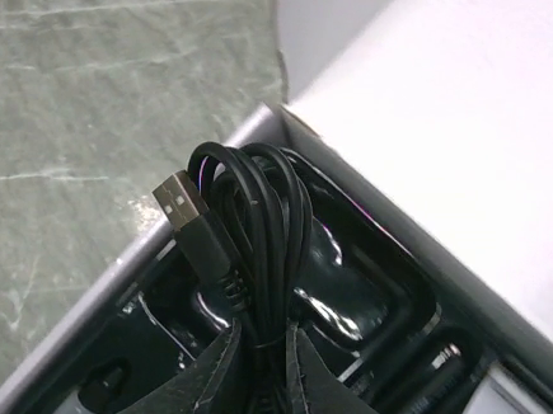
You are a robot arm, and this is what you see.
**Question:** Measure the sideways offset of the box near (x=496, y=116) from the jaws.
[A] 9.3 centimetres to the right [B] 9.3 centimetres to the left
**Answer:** A

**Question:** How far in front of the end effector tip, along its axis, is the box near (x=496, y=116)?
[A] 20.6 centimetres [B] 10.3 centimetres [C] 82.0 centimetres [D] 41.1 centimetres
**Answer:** B

